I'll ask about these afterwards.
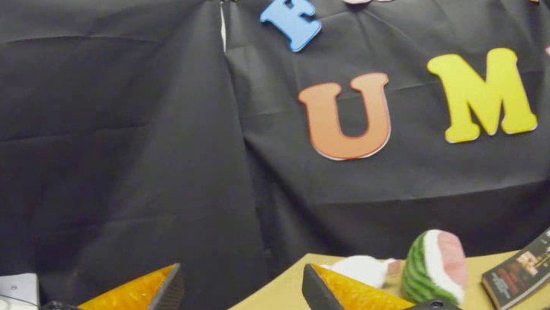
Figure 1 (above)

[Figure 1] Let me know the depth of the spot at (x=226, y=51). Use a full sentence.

In camera coordinates, the spot at (x=226, y=51) has a depth of 106.1 cm.

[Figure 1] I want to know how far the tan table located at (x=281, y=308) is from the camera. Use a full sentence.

The distance between the camera and the tan table located at (x=281, y=308) comes out to 49.4 cm.

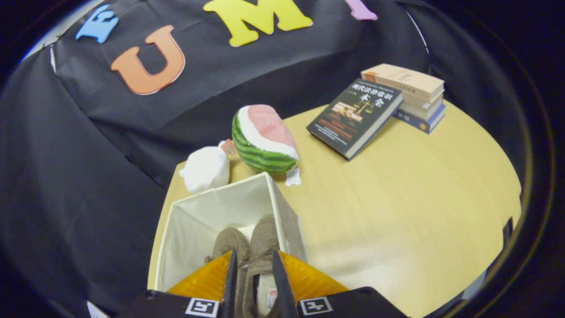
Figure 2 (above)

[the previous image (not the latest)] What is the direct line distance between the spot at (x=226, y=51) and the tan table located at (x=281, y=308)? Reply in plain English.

Straight-line distance, the spot at (x=226, y=51) to the tan table located at (x=281, y=308): 117.6 cm.

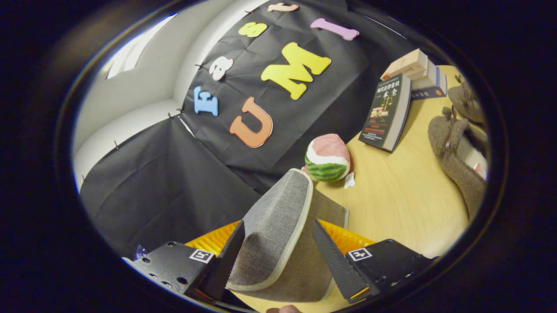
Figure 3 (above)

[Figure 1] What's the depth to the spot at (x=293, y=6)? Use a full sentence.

Seen from the camera, the spot at (x=293, y=6) lies at a depth of 91.4 cm.

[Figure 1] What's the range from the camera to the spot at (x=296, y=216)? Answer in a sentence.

The distance between the camera and the spot at (x=296, y=216) comes out to 98.0 cm.

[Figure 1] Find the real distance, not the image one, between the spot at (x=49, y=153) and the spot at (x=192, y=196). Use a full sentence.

Taking depth into account, the spot at (x=49, y=153) and the spot at (x=192, y=196) are 55.4 cm apart.

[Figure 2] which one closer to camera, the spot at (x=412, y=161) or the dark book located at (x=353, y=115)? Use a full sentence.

Comparing how far the spot at (x=412, y=161) and the dark book located at (x=353, y=115) are from the camera, the nearer is the spot at (x=412, y=161).

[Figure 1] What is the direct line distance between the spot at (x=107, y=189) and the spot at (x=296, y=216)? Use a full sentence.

Taking depth into account, the spot at (x=107, y=189) and the spot at (x=296, y=216) are 73.0 cm apart.

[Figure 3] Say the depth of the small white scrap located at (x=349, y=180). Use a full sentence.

The camera sees the small white scrap located at (x=349, y=180) at a depth of 38.2 cm.

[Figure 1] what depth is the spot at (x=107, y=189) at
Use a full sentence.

Seen from the camera, the spot at (x=107, y=189) lies at a depth of 66.5 cm.

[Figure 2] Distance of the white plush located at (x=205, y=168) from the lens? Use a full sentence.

The distance from the camera to the white plush located at (x=205, y=168) is 44.6 cm.

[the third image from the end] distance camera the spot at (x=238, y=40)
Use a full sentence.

The camera is separated from the spot at (x=238, y=40) by 104.9 cm.

